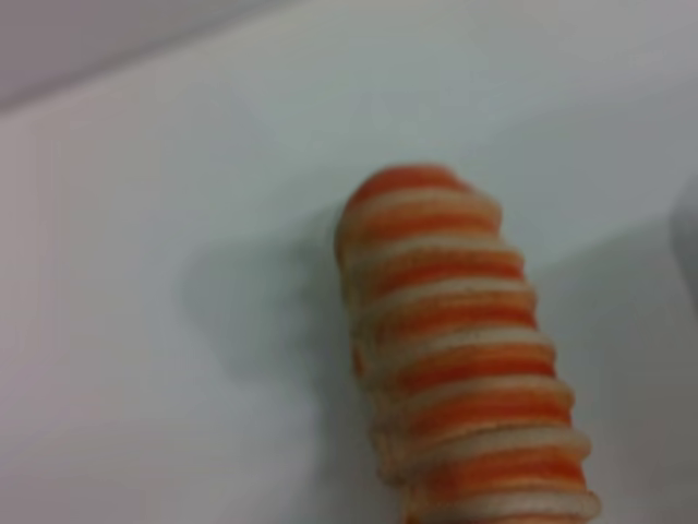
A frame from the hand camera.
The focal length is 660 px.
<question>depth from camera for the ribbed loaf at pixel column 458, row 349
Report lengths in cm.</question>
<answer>18 cm</answer>
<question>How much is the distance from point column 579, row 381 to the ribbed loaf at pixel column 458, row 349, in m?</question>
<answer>0.07 m</answer>
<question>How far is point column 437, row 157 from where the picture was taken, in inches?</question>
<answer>10 in</answer>
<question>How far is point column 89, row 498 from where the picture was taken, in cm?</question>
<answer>22 cm</answer>
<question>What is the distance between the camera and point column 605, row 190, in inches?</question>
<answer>10 in</answer>
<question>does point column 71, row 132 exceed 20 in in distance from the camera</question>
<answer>no</answer>
